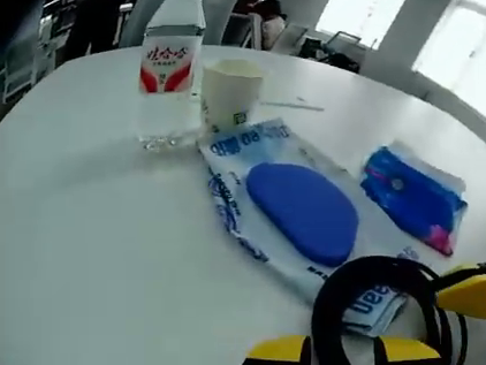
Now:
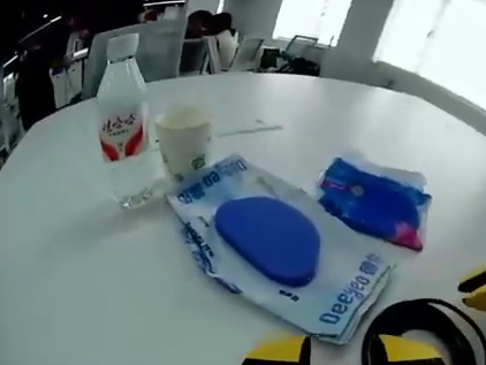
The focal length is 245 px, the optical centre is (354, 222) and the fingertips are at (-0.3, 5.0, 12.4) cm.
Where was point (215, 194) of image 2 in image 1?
[251, 153]
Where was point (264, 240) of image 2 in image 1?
[299, 210]
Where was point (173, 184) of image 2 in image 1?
[207, 135]
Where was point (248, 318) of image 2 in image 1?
[272, 290]
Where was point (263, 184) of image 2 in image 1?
[304, 155]
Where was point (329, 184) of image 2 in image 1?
[371, 171]
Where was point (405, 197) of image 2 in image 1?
[443, 200]
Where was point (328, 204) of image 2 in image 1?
[369, 190]
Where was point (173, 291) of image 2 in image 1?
[190, 243]
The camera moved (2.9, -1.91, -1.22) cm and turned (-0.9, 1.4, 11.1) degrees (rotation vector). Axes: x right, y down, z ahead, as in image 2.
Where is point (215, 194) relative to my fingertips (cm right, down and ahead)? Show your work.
In image 1: (251, 153)
Lens distortion: large, but it mostly cancels out here
With the camera's turn undone = (251, 153) rotated by (0.9, -1.4, -11.1) degrees = (232, 170)
Shift in y = 170 - 194 = -24 px
Pixels from centre = 170 - 222 = -52 px
Depth = (focal length * move down - pixels from centre * move ahead) / shift = (245 * (-1.91) - (-52) * (-1.22)) / (-24) = (-467.95 - 63.44) / (-24) = -531.39 / (-24) = 22.1 cm
Right of the camera ≈ -14.2 cm
Down from the camera ≈ -2.9 cm
Offset = (right, down, depth) - fingertips = (-14.2, -2.9, 22.1) - (-0.3, 5.0, 12.4) = (-13.9, -7.9, 9.7) cm
Between the fingers? no
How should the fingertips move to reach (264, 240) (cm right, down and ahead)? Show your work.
In image 1: (299, 210)
Lens distortion: too large to triangulate
Depth by eye ≈ 20.1 cm
Right of the camera ≈ -7.7 cm
Down from the camera ≈ 1.5 cm
Offset = (right, down, depth) - fingertips = (-7.7, 1.5, 20.1) - (-0.3, 5.0, 12.4) = (-7.4, -3.5, 7.7) cm
Between the fingers? no
